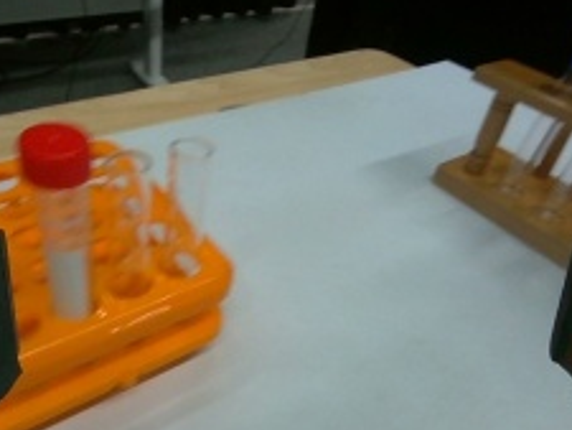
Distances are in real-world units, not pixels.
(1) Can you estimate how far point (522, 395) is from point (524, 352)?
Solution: 2.8 centimetres.
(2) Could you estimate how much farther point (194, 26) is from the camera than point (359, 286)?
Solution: 204.1 centimetres.
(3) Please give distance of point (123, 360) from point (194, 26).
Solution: 232.2 centimetres.
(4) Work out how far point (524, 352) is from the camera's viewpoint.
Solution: 28.2 centimetres.
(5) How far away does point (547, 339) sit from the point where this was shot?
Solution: 29.3 centimetres.
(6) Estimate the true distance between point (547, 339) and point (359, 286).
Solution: 9.7 centimetres.
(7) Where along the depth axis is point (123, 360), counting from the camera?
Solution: 21.0 centimetres.
